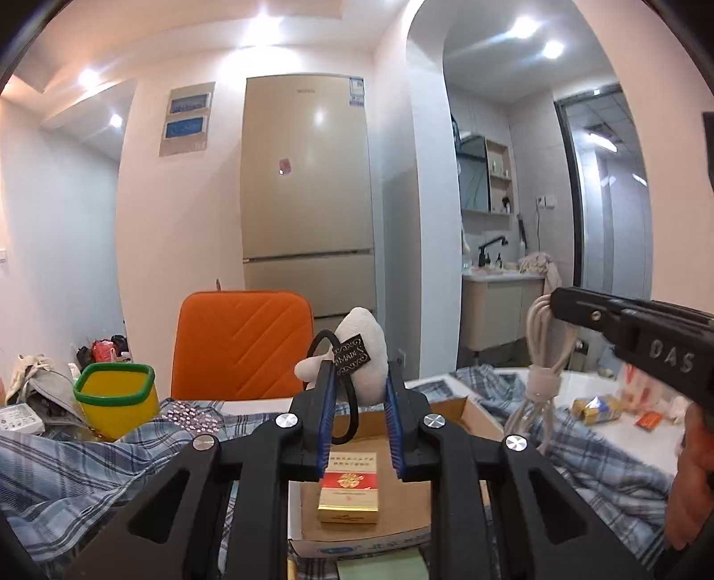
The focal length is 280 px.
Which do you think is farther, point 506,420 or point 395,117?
point 395,117

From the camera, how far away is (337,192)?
1.02 m

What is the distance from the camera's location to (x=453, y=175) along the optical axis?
4.004ft

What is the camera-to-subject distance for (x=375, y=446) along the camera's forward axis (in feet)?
1.03

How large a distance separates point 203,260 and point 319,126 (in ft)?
3.12

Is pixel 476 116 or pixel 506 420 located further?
pixel 476 116

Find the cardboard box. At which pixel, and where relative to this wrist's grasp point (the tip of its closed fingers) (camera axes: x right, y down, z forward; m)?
(473, 417), offset (0.161, 0.129, 0.194)

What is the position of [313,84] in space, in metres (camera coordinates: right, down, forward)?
(-0.179, -0.913, 0.901)

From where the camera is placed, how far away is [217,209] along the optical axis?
1337 millimetres

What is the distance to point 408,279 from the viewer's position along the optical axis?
54.80 inches

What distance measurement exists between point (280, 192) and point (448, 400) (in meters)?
0.92

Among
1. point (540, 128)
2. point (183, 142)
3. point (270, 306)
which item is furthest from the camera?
point (540, 128)

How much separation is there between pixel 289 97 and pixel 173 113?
943 millimetres

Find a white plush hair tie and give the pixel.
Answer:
(359, 353)

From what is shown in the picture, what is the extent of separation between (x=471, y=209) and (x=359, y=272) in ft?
3.80

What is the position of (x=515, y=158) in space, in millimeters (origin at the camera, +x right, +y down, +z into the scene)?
(1347, -1177, 1805)

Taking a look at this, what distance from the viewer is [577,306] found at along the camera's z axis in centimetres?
11.3

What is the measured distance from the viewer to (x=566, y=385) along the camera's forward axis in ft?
1.30

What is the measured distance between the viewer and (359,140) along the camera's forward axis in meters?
1.01
